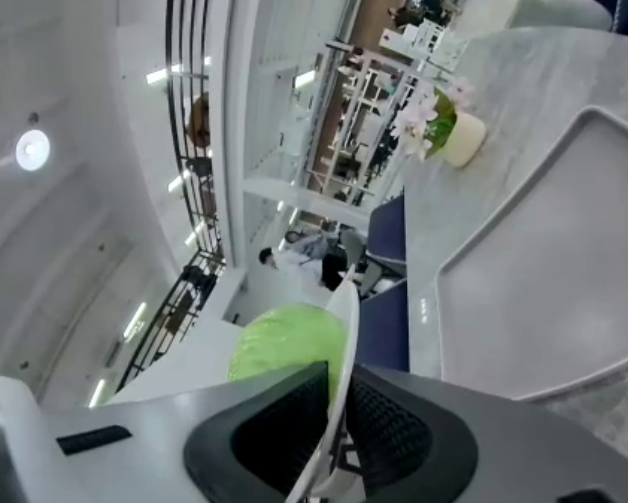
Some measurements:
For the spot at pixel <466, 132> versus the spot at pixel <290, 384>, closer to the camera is the spot at pixel <290, 384>.
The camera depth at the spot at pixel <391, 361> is 53 cm.
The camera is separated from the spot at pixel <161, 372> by 229 cm.
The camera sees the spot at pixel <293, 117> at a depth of 264 cm.
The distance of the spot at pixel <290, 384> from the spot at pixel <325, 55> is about 285 cm.
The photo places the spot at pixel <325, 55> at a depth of 197 cm.
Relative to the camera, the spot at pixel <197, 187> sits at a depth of 395 cm.
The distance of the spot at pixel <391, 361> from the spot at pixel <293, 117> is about 295 cm.
